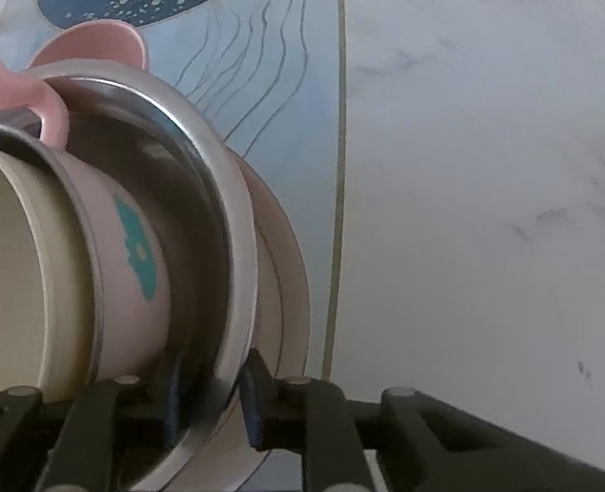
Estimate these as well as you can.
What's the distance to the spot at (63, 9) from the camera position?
31.1 cm

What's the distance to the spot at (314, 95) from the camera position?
24.9 cm

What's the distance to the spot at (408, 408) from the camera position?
8.5 cm

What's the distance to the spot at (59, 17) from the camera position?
30.9 cm

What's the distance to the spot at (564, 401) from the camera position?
18.9 cm

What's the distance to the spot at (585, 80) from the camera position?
22.5 cm

